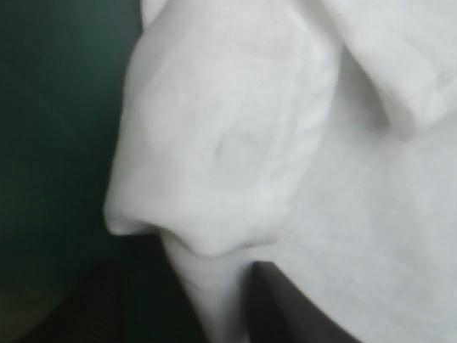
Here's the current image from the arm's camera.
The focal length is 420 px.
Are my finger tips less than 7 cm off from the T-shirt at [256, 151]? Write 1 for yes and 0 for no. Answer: 1
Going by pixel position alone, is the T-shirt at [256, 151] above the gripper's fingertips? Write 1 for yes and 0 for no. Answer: 1
